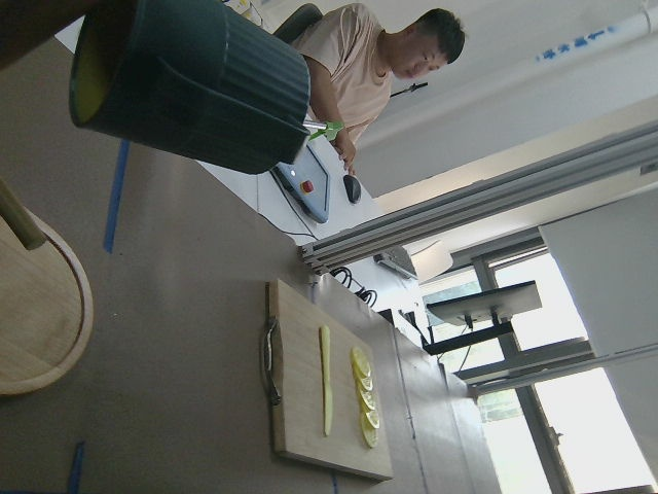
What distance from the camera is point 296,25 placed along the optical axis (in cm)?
169.6

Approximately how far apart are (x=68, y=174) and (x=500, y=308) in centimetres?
140.2

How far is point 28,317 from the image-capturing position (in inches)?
13.71

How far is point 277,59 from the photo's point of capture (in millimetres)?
237

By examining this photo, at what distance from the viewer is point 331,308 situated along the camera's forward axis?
2.838 feet

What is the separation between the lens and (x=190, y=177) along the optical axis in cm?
60.8

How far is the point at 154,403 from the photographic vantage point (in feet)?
1.42

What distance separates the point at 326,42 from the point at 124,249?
1401 mm

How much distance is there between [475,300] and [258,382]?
1.01 meters

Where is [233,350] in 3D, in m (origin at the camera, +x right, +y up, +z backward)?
(-0.113, -0.119, -0.565)

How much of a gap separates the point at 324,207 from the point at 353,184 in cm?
39.7

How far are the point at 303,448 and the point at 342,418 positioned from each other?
134mm

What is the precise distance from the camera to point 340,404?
2.400 ft

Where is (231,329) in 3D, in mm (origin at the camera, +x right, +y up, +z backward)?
(-118, -96, -577)

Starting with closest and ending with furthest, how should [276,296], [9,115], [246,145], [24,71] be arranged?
[246,145] < [9,115] < [24,71] < [276,296]

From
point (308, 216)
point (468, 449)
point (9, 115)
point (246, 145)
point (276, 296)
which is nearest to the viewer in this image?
point (246, 145)

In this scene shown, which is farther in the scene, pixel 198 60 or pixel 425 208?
pixel 425 208

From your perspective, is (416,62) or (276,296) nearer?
(276,296)

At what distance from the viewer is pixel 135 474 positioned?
38.8cm

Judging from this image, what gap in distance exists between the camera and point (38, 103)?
1.398 ft

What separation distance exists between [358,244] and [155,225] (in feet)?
1.19

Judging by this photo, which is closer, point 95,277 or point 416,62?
point 95,277

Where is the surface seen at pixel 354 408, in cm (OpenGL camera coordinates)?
(4.0, -25.4, -76.8)
